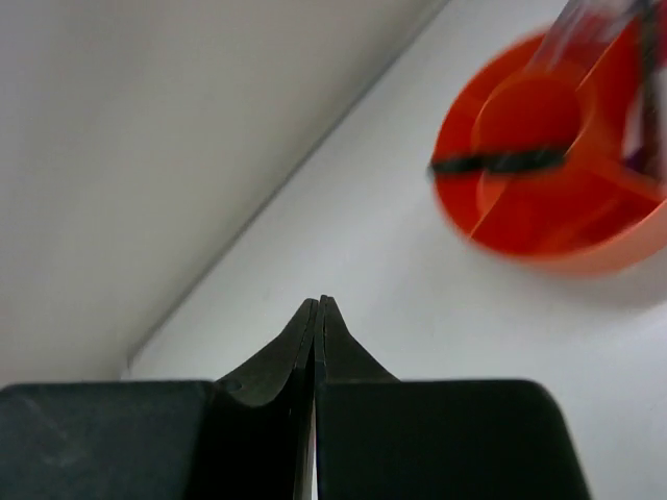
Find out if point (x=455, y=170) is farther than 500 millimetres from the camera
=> no
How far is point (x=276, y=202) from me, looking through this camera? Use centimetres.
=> 58.8 centimetres
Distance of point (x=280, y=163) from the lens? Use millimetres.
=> 577 millimetres
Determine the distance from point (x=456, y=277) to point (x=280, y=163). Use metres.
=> 0.317 metres
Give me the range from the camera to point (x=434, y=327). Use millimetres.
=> 372 millimetres
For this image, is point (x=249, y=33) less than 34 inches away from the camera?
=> yes
